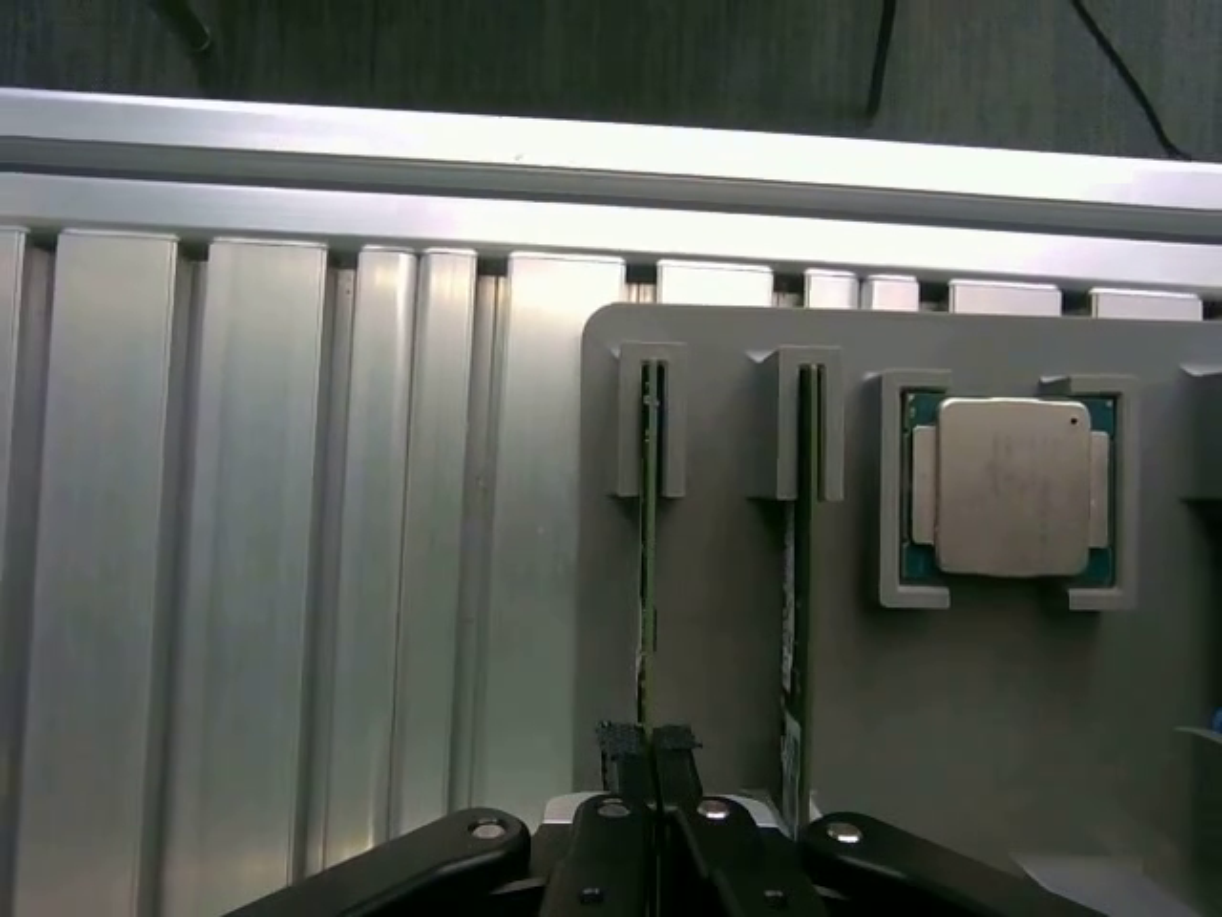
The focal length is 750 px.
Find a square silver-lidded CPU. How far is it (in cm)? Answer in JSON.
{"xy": [1012, 453], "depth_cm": 18.1}
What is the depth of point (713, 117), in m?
1.058
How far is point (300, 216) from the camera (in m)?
0.199
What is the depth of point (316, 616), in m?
0.197
